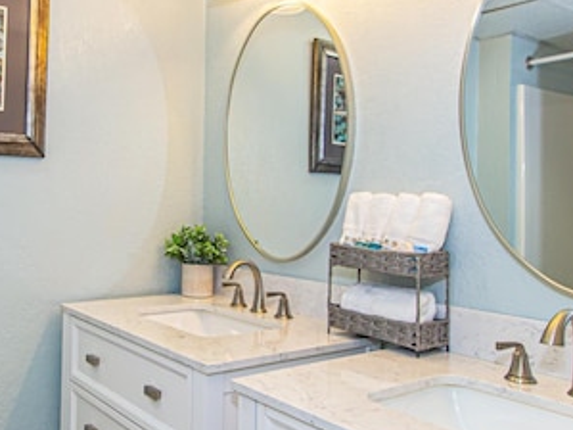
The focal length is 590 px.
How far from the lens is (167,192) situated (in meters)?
2.16

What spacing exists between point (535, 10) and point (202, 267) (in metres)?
1.25

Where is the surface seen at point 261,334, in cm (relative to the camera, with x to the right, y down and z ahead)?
(-7, 31, 158)

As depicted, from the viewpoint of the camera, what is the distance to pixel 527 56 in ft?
4.67

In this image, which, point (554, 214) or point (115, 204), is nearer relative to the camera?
point (554, 214)

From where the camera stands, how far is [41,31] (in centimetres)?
177

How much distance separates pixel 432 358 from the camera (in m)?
1.46

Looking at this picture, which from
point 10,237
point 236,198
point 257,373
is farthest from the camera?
point 236,198

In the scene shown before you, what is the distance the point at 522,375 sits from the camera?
4.28 ft

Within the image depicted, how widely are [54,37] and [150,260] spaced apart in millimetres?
845

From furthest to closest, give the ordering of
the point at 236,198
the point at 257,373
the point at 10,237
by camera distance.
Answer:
the point at 236,198 > the point at 10,237 > the point at 257,373

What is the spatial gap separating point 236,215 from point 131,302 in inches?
18.8

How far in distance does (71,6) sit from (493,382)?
162cm

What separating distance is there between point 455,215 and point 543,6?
19.5 inches

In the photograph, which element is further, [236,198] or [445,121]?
[236,198]

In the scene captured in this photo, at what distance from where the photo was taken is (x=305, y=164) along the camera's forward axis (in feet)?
6.13

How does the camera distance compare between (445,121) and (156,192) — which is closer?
(445,121)

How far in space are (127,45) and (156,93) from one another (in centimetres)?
20

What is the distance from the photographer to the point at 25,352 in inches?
70.8

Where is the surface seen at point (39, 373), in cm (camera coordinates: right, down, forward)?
(-80, 52, 183)

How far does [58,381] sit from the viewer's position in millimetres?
1885

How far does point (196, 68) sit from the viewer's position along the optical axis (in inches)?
88.3

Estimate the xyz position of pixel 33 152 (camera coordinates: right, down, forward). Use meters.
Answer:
(-0.81, -0.20, 1.77)
